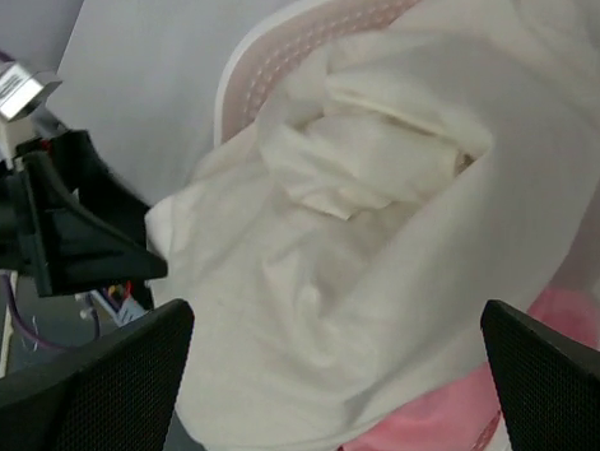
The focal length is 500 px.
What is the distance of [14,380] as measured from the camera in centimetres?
8.7

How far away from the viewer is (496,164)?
23.7 centimetres

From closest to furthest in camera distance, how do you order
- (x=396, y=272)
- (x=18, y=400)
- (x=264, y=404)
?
1. (x=18, y=400)
2. (x=396, y=272)
3. (x=264, y=404)

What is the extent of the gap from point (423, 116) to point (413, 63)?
38mm

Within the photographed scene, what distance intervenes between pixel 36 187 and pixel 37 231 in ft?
0.097

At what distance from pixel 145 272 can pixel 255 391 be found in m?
0.139

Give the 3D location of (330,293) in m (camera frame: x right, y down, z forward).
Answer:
(0.017, 0.037, 0.273)

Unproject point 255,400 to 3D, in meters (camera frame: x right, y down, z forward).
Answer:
(-0.026, 0.105, 0.298)

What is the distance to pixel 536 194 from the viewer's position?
244 mm

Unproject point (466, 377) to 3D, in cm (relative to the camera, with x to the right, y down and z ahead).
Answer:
(9.0, 8.2, 25.9)

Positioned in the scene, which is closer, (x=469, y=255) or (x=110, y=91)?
(x=469, y=255)

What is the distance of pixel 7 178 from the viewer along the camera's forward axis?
35.9 centimetres

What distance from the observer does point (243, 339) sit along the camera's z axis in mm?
304

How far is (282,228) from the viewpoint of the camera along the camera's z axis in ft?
0.996

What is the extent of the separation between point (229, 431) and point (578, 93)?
290 mm

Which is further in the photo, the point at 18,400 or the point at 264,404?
the point at 264,404

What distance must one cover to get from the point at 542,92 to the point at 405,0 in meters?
0.155

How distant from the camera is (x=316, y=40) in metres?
0.431

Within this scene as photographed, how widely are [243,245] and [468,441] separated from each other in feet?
0.582

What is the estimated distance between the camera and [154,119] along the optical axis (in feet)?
2.079

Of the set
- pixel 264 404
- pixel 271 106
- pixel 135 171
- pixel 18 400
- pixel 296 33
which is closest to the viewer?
pixel 18 400

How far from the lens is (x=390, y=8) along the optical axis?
0.382 m

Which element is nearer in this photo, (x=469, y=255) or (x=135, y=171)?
(x=469, y=255)
